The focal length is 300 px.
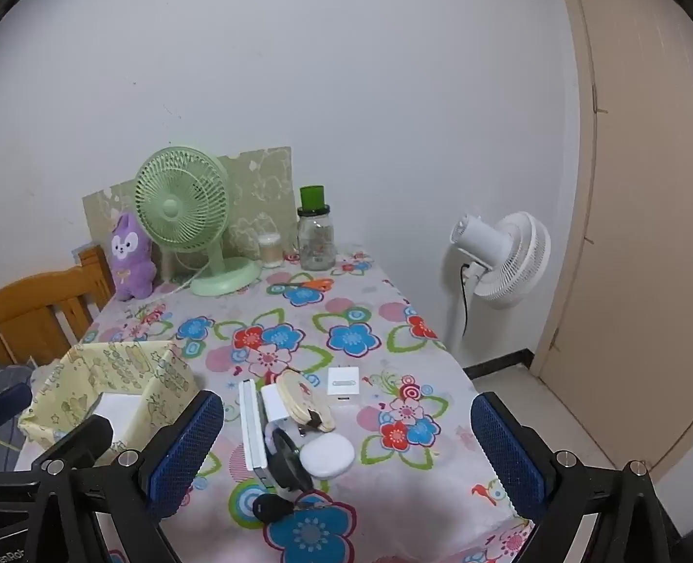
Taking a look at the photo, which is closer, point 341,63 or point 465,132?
point 341,63

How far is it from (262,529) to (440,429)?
21.3 centimetres

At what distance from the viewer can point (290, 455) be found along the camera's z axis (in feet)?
0.78

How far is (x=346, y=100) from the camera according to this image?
649 millimetres

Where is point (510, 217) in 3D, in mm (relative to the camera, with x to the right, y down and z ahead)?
(465, -192, 751)

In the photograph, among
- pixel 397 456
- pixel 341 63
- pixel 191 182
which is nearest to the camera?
pixel 397 456

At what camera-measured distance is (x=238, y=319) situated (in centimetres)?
50.8

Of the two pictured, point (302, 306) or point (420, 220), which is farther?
point (420, 220)

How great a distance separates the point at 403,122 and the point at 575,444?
136.4 centimetres

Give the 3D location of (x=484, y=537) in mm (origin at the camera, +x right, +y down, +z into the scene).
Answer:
(123, 220, 168)

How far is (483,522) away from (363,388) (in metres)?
0.22

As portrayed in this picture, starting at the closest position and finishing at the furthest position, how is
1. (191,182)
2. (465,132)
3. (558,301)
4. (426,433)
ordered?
(426,433), (191,182), (465,132), (558,301)

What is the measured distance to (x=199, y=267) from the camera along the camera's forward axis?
0.73 meters

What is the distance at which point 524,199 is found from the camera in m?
0.89

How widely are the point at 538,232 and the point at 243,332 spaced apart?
0.71 m

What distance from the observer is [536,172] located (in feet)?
2.79

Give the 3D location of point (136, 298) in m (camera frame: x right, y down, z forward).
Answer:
(-0.520, 0.029, 0.609)

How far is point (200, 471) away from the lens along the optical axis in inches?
9.54

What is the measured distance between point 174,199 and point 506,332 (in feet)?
4.17

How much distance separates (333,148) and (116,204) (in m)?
0.59

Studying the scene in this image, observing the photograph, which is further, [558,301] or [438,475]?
[558,301]

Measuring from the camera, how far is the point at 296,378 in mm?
323

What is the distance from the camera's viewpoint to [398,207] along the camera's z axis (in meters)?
0.81
